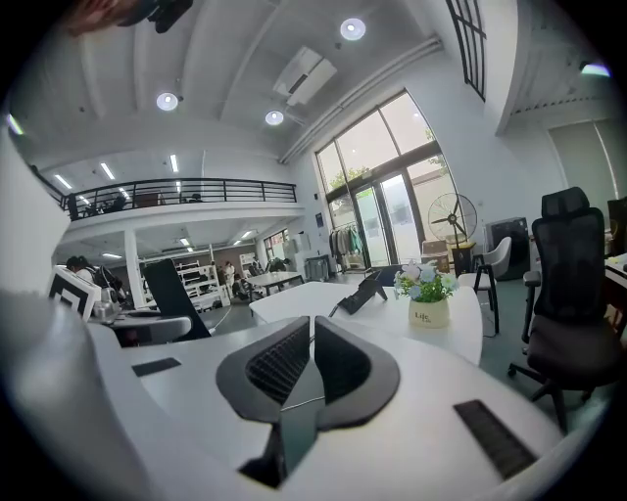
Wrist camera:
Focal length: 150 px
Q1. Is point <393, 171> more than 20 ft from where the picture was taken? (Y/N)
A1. N

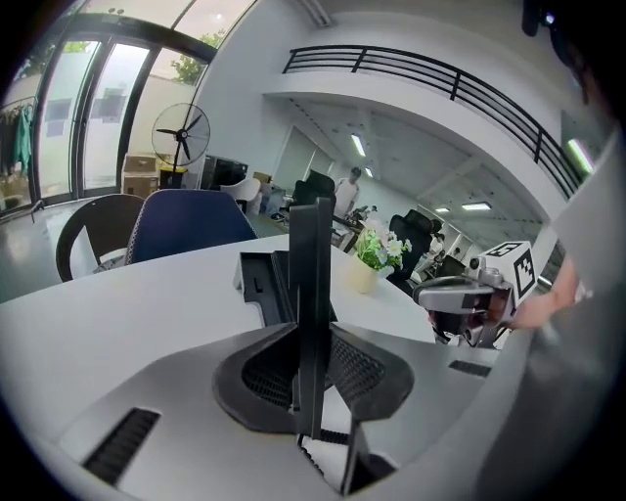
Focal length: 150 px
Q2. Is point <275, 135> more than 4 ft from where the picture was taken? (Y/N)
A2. Y

